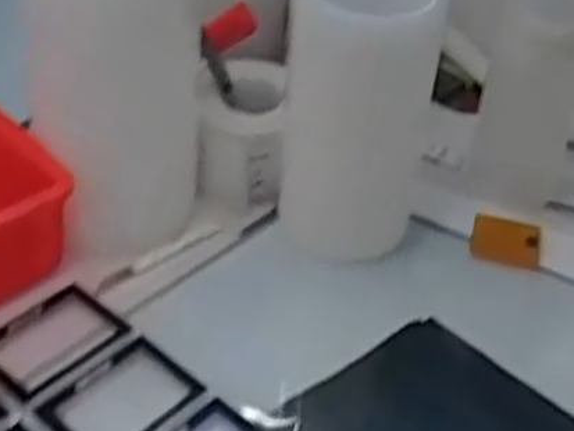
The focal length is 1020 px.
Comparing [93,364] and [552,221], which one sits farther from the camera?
[552,221]

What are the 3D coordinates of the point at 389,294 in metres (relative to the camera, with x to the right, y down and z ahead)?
(0.074, 0.056, 0.730)

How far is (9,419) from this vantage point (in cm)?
60.5

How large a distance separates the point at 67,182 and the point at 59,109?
2.17 inches

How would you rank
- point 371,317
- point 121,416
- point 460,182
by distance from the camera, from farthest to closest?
point 460,182, point 371,317, point 121,416

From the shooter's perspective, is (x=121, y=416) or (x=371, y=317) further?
(x=371, y=317)

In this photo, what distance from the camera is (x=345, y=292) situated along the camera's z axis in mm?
723

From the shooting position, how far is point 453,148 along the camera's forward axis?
790 millimetres

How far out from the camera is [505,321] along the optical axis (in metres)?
0.73

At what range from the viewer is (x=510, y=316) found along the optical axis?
730 millimetres

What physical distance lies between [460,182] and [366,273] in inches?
4.86

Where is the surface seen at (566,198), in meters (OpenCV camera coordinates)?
(0.222, -0.014, 0.801)

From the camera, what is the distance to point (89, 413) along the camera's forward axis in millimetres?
617

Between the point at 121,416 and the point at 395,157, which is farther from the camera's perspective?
the point at 395,157

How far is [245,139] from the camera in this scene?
2.475 ft

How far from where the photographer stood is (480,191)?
0.81 meters

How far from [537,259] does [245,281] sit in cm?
21.4

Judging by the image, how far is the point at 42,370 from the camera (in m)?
0.64

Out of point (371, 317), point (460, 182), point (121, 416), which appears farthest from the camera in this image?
point (460, 182)

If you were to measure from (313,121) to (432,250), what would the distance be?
0.13m

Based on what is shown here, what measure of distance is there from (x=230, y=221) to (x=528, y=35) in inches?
10.36

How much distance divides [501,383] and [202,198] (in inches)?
10.38

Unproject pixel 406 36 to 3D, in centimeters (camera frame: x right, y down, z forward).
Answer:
(7.7, -11.4, 64.3)
